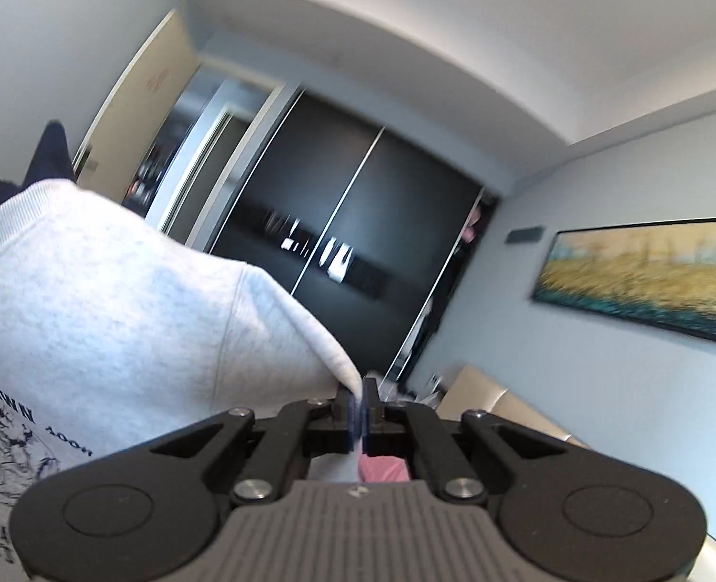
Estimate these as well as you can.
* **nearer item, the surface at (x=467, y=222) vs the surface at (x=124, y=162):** The surface at (x=124, y=162)
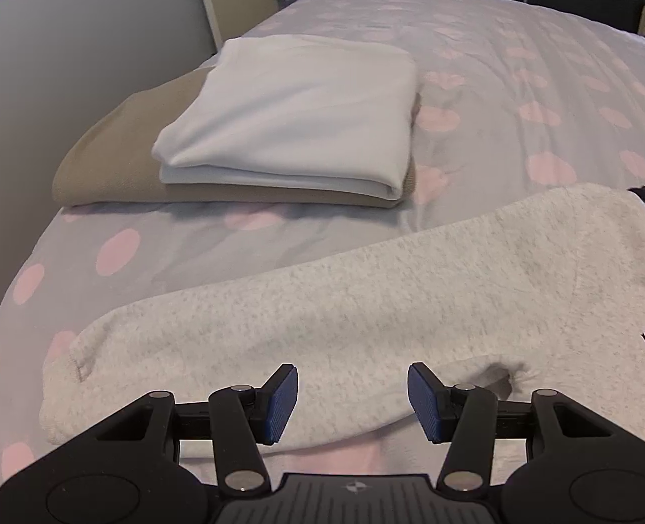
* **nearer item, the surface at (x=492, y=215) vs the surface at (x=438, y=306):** The surface at (x=438, y=306)
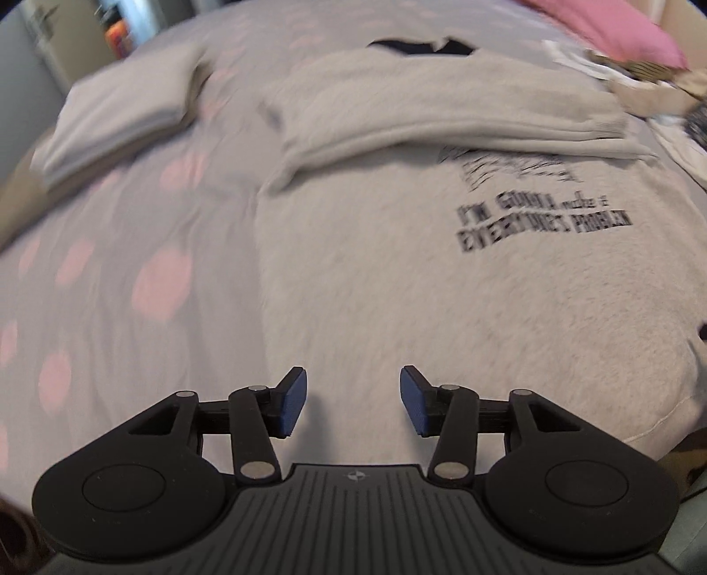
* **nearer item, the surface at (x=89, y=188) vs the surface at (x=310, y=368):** The surface at (x=310, y=368)
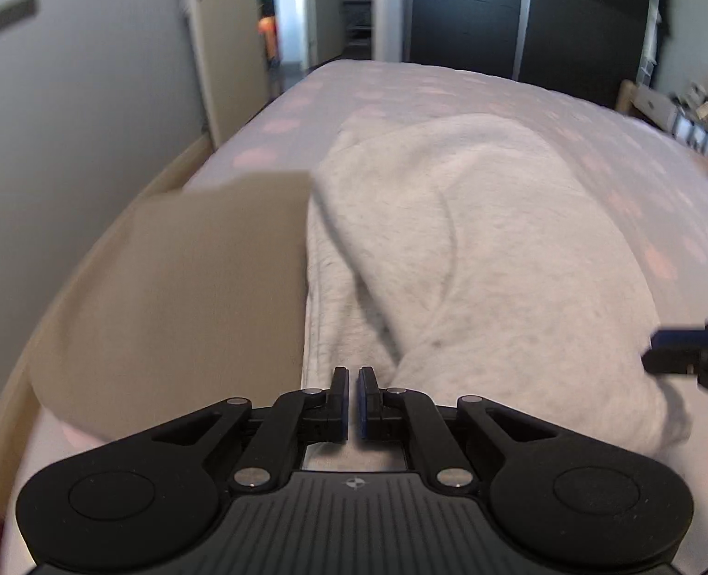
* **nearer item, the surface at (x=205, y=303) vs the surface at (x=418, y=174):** The surface at (x=418, y=174)
